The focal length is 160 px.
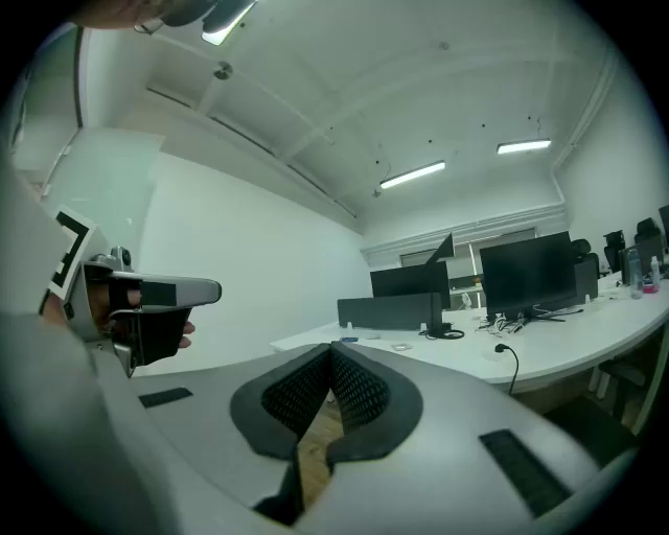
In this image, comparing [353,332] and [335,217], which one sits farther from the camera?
[335,217]

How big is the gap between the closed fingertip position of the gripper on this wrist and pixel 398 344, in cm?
87.0

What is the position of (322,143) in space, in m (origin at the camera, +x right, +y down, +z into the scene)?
(-0.184, -2.161, 2.415)

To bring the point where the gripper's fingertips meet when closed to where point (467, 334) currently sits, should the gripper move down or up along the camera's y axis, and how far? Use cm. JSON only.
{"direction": "down", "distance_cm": 34.2}

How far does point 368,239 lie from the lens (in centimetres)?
431.0

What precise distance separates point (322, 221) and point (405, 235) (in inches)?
82.34

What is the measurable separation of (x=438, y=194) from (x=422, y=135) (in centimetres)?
156.2

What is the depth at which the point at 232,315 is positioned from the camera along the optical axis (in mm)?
1392

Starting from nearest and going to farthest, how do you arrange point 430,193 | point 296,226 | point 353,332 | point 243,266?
point 353,332 → point 243,266 → point 296,226 → point 430,193

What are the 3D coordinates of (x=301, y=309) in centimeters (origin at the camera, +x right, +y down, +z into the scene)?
(-43.6, 63.3, 213.6)

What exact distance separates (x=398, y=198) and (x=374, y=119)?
2.23 m

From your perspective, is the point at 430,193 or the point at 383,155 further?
the point at 430,193

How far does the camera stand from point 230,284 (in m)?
1.45

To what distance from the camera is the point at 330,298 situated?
269.5 cm

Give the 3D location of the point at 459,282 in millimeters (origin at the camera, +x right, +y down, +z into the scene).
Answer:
(3000, 430, 3147)

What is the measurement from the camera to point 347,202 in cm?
418.1

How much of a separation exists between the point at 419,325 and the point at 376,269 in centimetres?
345.9

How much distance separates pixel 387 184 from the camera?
8.665 ft

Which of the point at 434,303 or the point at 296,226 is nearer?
the point at 434,303

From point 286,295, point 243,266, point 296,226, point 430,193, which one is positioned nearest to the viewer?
point 243,266

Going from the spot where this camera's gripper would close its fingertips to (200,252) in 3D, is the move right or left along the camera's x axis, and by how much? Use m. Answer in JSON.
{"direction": "left", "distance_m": 1.260}

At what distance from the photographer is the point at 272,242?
1.98 meters

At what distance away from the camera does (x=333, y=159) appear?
278.0cm

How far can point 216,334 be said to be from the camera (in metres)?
1.22

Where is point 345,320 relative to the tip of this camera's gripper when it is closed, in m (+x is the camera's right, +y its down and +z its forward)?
(0.115, 0.421, 1.190)

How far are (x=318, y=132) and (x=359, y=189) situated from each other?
1.93 meters

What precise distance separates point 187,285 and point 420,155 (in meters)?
3.69
